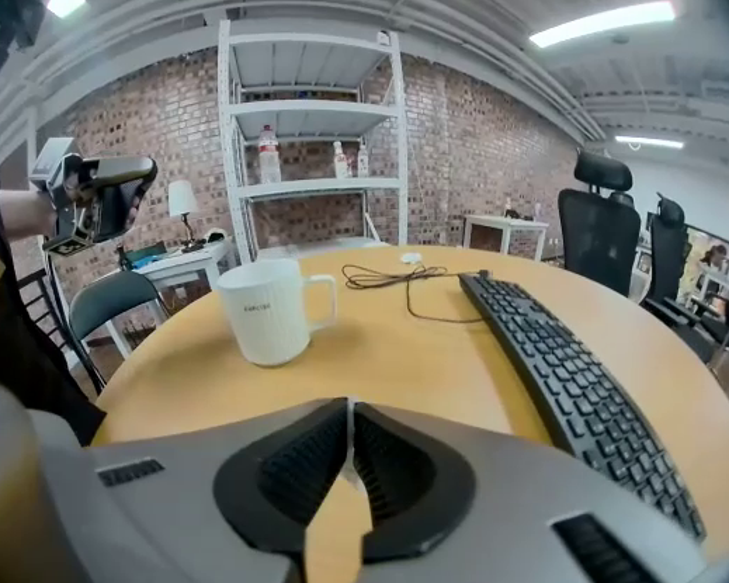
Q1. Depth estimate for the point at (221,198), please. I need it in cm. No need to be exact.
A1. About 134 cm.

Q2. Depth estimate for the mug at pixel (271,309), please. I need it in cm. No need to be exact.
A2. About 19 cm.

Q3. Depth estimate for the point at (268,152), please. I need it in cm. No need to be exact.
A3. About 90 cm.

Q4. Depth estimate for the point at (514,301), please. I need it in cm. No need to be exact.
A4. About 27 cm.

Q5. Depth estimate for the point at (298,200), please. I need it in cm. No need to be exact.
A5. About 152 cm.

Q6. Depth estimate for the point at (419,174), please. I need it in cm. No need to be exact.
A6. About 177 cm.

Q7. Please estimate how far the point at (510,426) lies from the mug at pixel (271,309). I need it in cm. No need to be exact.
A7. Around 22 cm, point to point.

